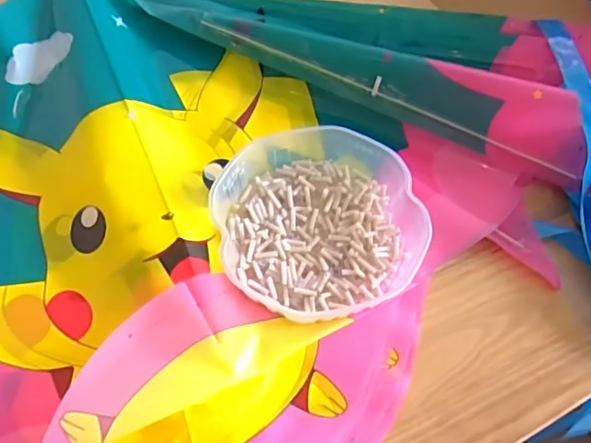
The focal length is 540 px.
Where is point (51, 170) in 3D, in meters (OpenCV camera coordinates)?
(-0.203, -0.043, 0.455)

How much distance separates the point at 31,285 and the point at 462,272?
1.096 ft

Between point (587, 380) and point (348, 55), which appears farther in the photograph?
point (348, 55)

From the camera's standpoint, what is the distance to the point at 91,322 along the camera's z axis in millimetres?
396

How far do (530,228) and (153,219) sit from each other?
305 millimetres

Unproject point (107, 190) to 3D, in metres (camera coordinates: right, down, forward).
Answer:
(-0.146, -0.024, 0.425)

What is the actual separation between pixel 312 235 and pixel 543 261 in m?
0.191

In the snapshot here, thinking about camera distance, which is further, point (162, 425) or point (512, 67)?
point (512, 67)

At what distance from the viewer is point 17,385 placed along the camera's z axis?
37.8 centimetres

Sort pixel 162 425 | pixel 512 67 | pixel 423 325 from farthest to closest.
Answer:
pixel 512 67 > pixel 423 325 > pixel 162 425

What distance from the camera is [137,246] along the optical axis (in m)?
0.406

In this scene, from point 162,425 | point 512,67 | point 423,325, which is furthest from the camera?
point 512,67

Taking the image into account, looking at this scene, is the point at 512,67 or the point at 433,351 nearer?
the point at 433,351

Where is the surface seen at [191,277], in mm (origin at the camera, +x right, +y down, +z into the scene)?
(-76, 41, 396)

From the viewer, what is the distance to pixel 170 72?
50.4cm

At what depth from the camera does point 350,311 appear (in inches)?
15.60

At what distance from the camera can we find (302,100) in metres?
0.505

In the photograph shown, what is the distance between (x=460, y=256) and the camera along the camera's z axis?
16.91 inches

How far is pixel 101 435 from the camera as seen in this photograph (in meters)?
0.342

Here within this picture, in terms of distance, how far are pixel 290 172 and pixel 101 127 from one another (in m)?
0.160

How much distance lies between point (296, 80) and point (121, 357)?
295 millimetres

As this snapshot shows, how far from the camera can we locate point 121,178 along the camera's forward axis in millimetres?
426

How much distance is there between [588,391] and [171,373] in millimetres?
297
